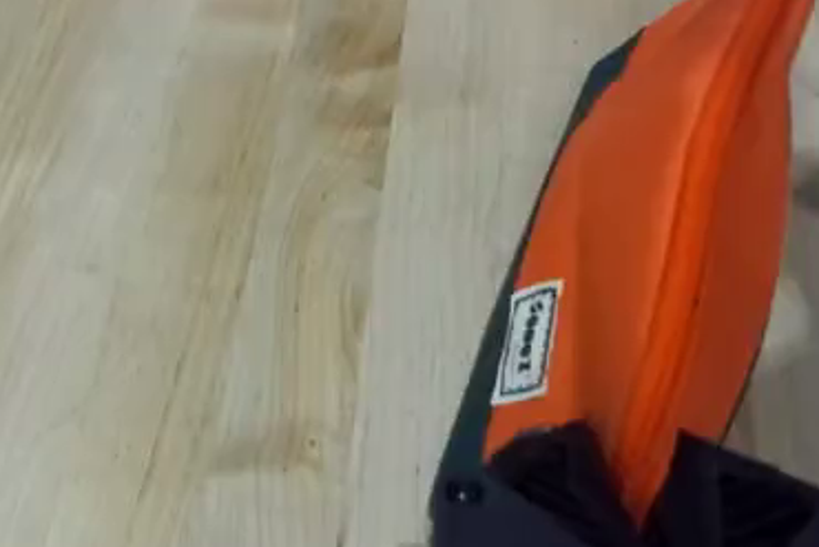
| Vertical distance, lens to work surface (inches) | 10 |
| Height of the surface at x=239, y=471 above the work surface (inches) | 0 |
